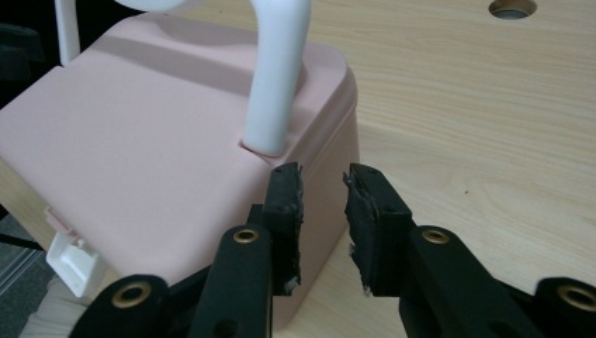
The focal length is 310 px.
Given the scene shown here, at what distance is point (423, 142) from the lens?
294 mm

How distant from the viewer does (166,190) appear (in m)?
0.137

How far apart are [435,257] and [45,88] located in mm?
253

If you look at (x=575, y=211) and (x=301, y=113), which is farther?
(x=575, y=211)

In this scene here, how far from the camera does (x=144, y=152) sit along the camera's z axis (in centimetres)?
15.2

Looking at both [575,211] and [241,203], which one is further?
[575,211]

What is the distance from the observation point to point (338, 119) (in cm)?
16.1

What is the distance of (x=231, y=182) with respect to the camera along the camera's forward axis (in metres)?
0.129

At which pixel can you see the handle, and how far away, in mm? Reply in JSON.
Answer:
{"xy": [277, 78], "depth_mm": 123}

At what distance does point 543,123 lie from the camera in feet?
0.907

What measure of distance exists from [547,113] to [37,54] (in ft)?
1.507

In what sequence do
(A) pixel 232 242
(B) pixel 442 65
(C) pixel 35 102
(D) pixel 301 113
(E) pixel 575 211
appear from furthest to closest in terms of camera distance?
(B) pixel 442 65, (E) pixel 575 211, (C) pixel 35 102, (D) pixel 301 113, (A) pixel 232 242

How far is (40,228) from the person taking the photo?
347 millimetres

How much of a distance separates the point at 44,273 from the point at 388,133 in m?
1.336

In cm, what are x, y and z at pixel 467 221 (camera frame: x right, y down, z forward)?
(13.6, 4.3, 24.4)

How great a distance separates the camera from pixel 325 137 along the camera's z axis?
0.516 feet

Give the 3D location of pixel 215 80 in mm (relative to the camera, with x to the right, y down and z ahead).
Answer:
(-45, -49, 170)

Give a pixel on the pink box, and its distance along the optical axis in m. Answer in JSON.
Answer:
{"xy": [142, 157], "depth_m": 0.151}

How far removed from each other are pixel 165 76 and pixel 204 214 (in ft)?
0.340
